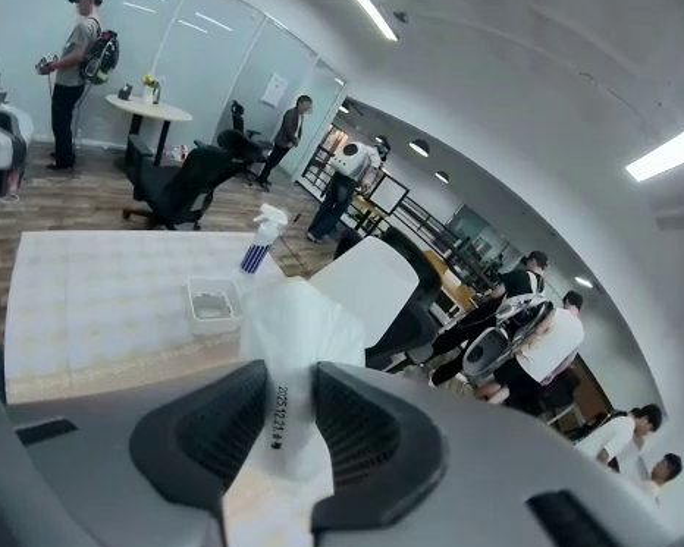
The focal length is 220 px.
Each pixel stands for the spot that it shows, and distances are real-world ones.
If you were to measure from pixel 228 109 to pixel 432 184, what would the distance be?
4951 millimetres

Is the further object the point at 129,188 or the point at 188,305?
the point at 129,188

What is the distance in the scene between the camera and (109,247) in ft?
1.279

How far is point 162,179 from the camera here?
3.766ft

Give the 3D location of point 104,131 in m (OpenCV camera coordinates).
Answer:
(-2.767, -1.717, 1.391)

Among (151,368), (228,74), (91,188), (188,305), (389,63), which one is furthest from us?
(389,63)

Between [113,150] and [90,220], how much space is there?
157.3 cm

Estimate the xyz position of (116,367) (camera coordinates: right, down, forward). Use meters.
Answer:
(-0.407, 0.191, 0.270)

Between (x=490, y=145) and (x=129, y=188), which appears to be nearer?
(x=129, y=188)

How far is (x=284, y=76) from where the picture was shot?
2.560 metres

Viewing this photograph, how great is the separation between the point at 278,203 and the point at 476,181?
4623mm

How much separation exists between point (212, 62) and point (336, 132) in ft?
12.857

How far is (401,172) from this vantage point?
576.4cm

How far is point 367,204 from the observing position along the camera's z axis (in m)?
2.924

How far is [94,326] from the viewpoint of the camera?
0.273 m

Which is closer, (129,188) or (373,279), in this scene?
(373,279)

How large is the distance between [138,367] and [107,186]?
2268 mm

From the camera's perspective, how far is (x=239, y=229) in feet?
7.032

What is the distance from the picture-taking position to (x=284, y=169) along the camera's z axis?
4277mm

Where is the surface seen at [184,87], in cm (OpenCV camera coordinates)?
(-185.2, -233.8, 175.2)

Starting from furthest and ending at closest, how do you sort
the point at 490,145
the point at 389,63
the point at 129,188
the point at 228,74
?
1. the point at 389,63
2. the point at 490,145
3. the point at 228,74
4. the point at 129,188

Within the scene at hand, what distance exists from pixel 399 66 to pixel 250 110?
2.705 metres

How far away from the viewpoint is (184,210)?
115.4 cm
